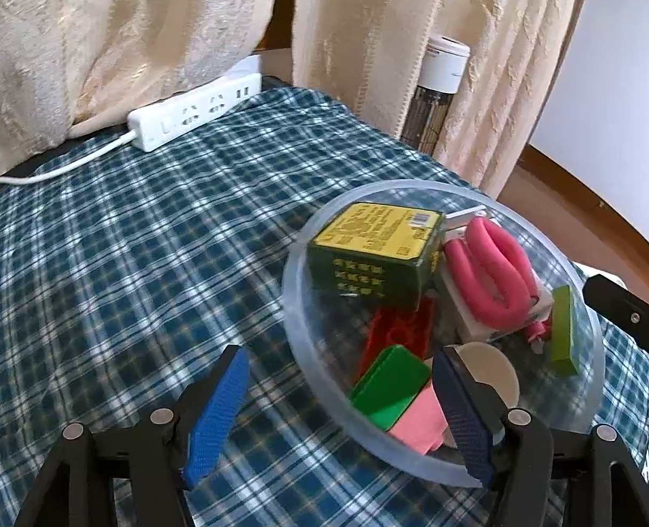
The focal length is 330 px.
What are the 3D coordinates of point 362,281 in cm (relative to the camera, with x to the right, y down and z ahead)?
(2.0, 1.0, 17.4)

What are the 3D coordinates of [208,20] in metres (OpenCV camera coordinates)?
(-0.116, -0.236, 0.240)

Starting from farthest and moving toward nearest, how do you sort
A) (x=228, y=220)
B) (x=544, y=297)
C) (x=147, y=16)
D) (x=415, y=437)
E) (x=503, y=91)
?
(x=503, y=91), (x=147, y=16), (x=228, y=220), (x=544, y=297), (x=415, y=437)

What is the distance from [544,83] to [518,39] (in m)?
0.322

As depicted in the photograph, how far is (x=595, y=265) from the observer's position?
4.777ft

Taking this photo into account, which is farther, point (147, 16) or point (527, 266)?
point (147, 16)

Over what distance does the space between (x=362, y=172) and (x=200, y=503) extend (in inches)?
11.71

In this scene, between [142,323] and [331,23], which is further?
[331,23]

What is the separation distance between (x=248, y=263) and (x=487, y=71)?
976 mm

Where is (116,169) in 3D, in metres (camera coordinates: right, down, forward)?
(-0.217, -0.097, 0.280)

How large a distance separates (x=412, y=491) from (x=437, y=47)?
598 mm

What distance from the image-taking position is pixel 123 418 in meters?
0.139

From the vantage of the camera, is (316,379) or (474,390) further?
(316,379)

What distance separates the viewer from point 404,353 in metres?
0.126

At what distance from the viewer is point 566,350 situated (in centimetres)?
16.1

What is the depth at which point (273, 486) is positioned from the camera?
0.131 metres

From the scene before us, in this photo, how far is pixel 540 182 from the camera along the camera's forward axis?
6.454ft

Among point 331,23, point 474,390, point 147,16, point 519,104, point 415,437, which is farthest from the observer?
point 519,104

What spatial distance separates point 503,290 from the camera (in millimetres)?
159

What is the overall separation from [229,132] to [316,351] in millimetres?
280

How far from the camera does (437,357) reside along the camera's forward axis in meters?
0.109

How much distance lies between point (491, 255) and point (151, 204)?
261 mm

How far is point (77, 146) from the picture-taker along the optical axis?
11.78 inches
